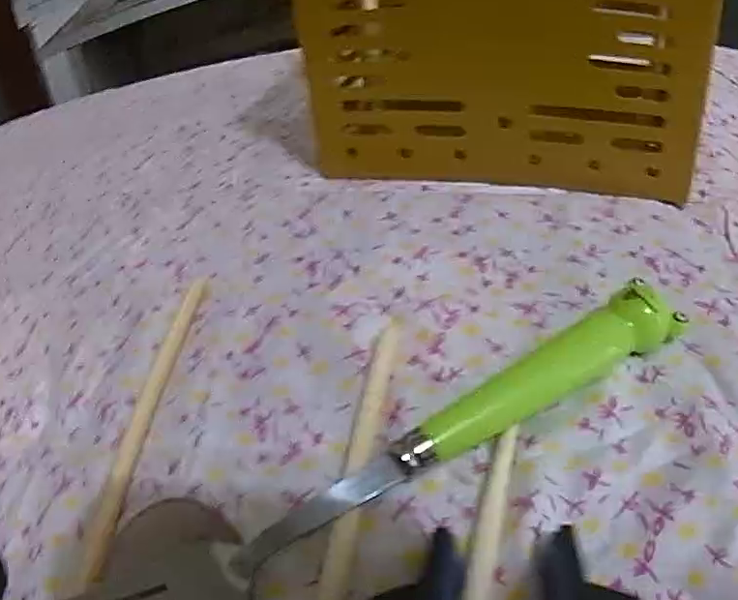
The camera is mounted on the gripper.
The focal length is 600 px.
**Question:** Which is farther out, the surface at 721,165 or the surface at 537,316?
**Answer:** The surface at 721,165

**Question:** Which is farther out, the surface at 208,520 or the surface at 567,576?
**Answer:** The surface at 208,520

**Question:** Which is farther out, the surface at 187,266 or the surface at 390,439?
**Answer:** The surface at 187,266

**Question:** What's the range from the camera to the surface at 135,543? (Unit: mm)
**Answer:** Roughly 128 millimetres

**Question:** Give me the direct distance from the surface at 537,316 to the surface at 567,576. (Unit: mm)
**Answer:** Roughly 89 millimetres

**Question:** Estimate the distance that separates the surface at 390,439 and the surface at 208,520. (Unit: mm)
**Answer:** Roughly 49 millimetres

